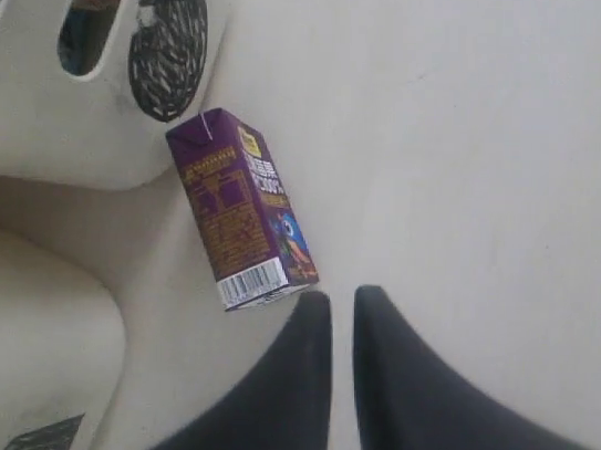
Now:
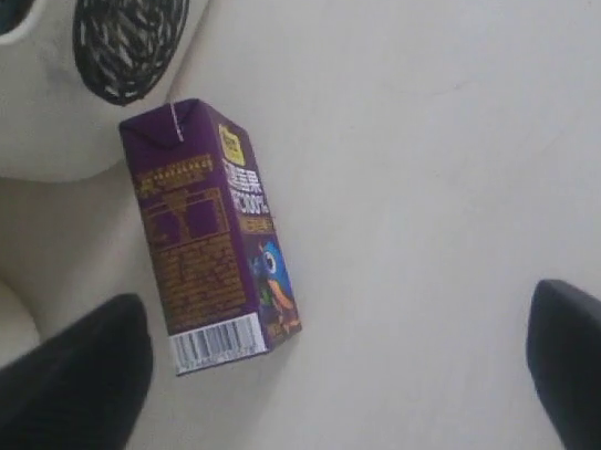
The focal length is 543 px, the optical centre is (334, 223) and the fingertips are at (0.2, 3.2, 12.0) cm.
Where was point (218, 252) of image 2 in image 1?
[245, 216]
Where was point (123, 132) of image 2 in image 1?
[169, 139]
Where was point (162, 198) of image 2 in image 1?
[201, 182]
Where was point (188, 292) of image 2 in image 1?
[227, 248]
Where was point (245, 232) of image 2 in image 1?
[265, 203]
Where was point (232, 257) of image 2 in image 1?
[257, 218]
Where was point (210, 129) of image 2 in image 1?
[231, 129]
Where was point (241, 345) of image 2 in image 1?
[270, 281]
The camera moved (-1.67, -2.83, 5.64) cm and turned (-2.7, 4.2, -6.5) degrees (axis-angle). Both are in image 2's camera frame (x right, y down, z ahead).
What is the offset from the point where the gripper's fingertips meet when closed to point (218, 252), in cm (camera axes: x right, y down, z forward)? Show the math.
Match in image 1: (245, 216)
Lens distortion: small
Without the rotation = (245, 216) rotated by (2.7, -4.2, 6.5) degrees = (206, 178)
Parallax in y = 178 - 252 = -74 px
Pixels from centre = 178 - 223 = -45 px
Depth = (focal length * move down - pixels from centre * move ahead) / parallax = (543 * (-2.83) - (-45) * 5.64) / (-74) = (-1536.69 - (-253.8)) / (-74) = -1282.89 / (-74) = 17.3 cm
Right of the camera = (x - centre x) * depth / focal length = (218 - 334) * 17.3 / 543 = -3.7 cm
Down from the camera = (y - centre y) * depth / focal length = (252 - 223) * 17.3 / 543 = 0.9 cm
Offset = (right, down, depth) - fingertips = (-3.7, 0.9, 17.3) - (0.2, 3.2, 12.0) = (-3.9, -2.3, 5.3) cm
Between the fingers? no
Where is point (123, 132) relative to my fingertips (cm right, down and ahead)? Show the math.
Match in image 1: (169, 139)
Lens distortion: small
Without the rotation = (169, 139) rotated by (2.7, -4.2, 6.5) degrees = (135, 89)
Parallax in y = 89 - 132 = -43 px
Pixels from centre = 89 - 223 = -134 px
Depth = (focal length * move down - pixels from centre * move ahead) / parallax = (543 * (-2.83) - (-134) * 5.64) / (-43) = (-1536.69 - (-755.76)) / (-43) = -780.93 / (-43) = 18.2 cm
Right of the camera = (x - centre x) * depth / focal length = (123 - 334) * 18.2 / 543 = -7.1 cm
Down from the camera = (y - centre y) * depth / focal length = (132 - 223) * 18.2 / 543 = -3.1 cm
Offset = (right, down, depth) - fingertips = (-7.1, -3.1, 18.2) - (0.2, 3.2, 12.0) = (-7.3, -6.3, 6.2) cm
Between the fingers? no
